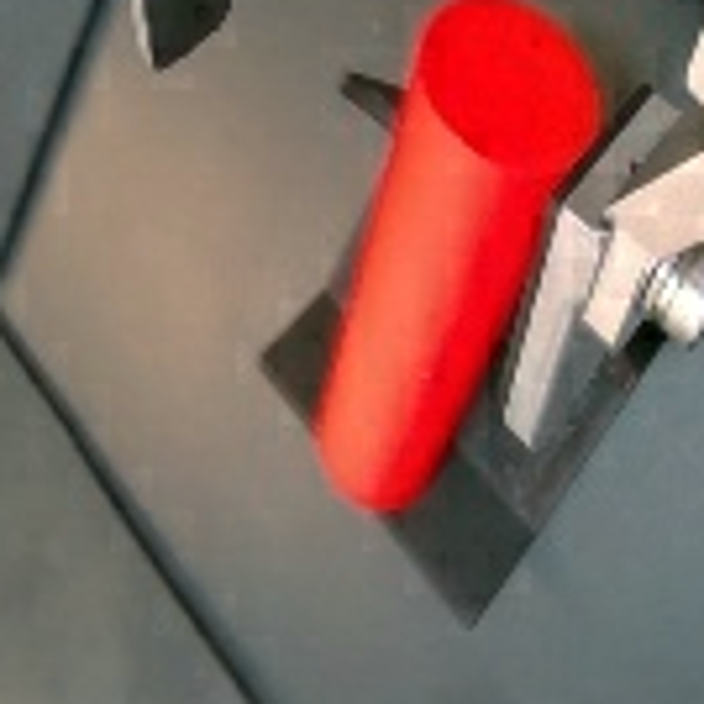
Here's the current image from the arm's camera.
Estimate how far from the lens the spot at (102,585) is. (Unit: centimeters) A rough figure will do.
41

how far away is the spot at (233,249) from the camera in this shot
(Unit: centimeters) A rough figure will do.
39

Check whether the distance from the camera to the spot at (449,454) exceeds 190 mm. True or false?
true

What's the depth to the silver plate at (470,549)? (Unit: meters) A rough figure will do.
0.33

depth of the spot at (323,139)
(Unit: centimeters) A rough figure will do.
36

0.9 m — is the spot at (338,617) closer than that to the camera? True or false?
true

